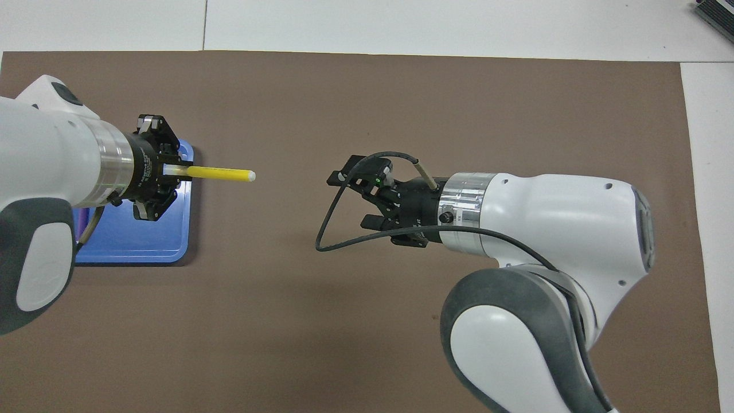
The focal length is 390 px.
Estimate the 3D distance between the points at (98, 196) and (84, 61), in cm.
77.5
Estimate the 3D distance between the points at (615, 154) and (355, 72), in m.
0.628
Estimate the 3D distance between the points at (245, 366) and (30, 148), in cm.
66.1
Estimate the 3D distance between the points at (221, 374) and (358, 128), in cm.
61.1
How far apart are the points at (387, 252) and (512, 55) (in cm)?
55.5
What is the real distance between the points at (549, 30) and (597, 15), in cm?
13.5
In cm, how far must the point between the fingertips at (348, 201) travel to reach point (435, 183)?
15.8
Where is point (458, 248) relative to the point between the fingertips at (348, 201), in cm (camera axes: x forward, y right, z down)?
-13.9, 12.2, 5.1
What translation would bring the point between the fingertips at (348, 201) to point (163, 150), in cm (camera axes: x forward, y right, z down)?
-5.5, -23.1, -6.3
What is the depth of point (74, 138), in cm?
33.1
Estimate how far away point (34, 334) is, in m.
0.826
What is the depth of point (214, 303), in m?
0.848
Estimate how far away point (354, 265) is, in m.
0.864
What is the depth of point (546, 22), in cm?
95.0
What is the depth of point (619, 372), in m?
0.838
